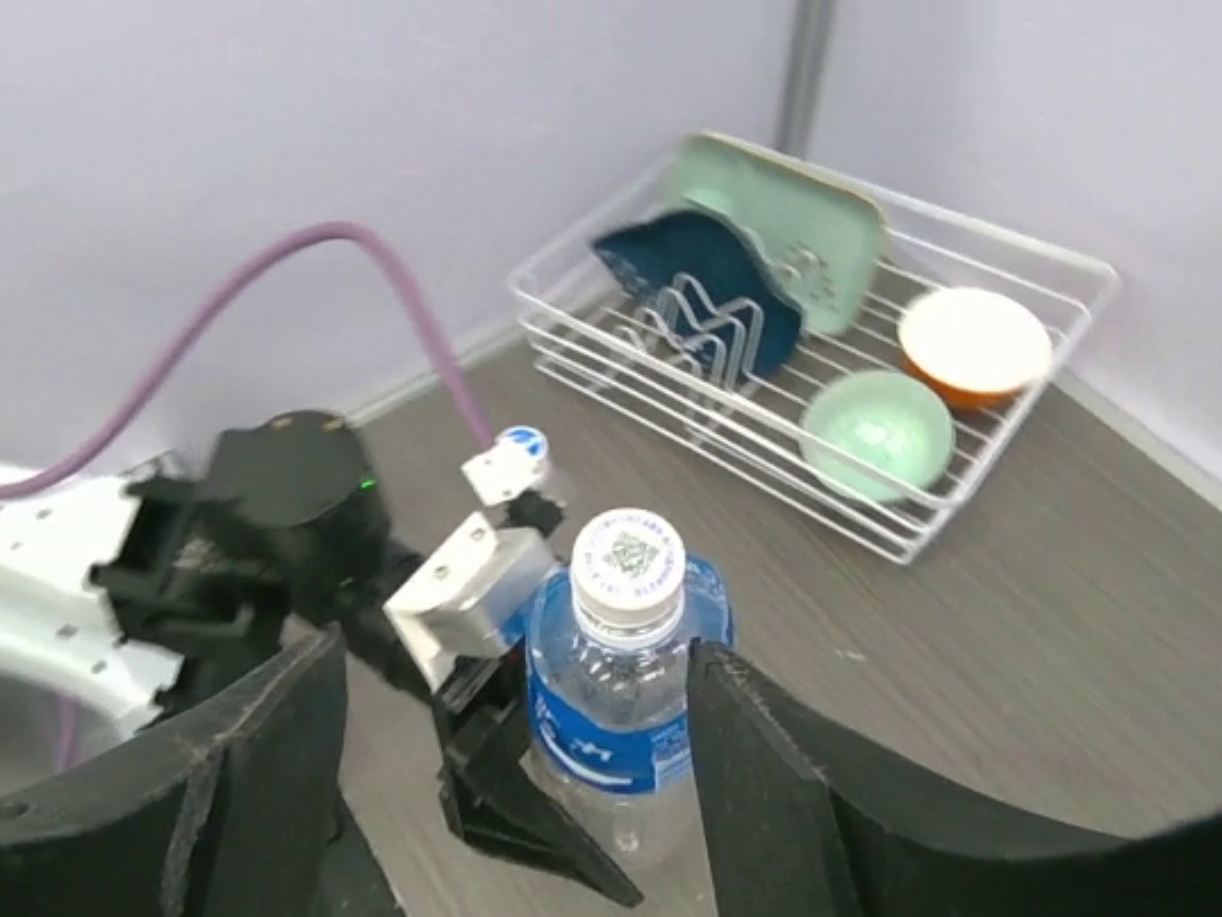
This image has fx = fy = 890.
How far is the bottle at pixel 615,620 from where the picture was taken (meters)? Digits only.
0.23

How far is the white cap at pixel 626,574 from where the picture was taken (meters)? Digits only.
0.23

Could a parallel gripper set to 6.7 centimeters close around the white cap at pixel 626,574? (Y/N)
Y

